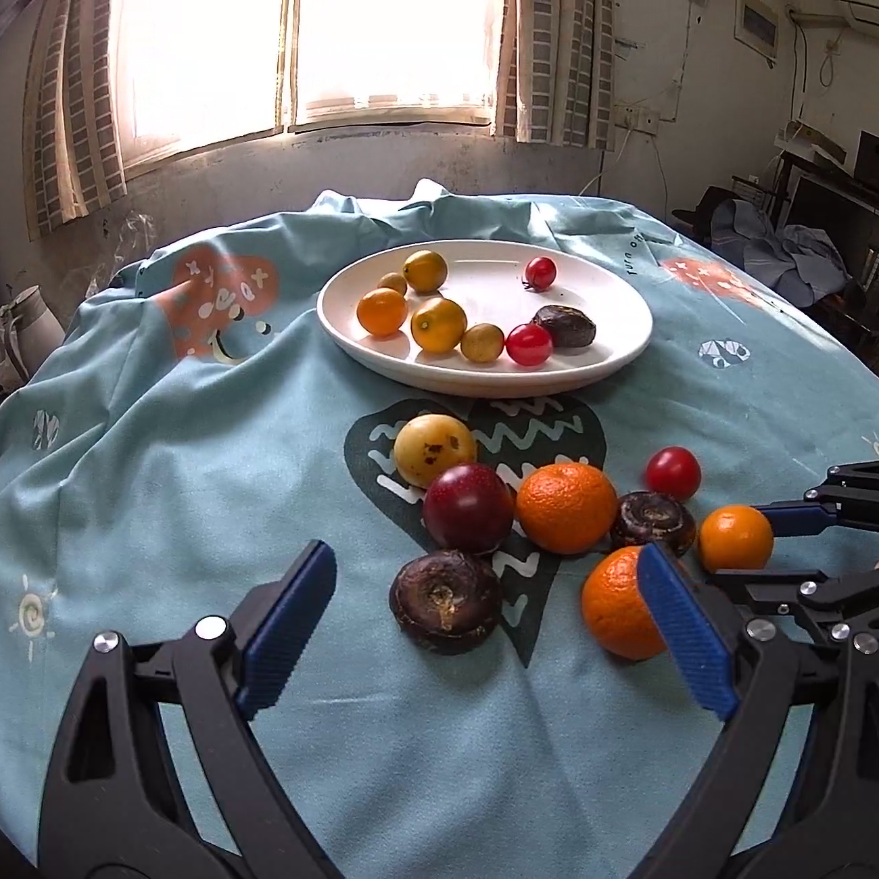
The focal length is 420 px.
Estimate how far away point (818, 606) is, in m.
0.107
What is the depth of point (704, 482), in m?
0.216
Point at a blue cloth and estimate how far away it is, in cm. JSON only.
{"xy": [197, 431], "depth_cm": 21.0}
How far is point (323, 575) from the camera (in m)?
0.104
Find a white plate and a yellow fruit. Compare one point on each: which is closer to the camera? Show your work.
White plate: pixel (483, 270), depth ~ 39.3 cm
Yellow fruit: pixel (430, 443), depth ~ 18.4 cm
Comparison: 18.4 < 39.3
Answer: yellow fruit
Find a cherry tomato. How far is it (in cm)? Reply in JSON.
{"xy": [527, 343], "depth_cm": 26.1}
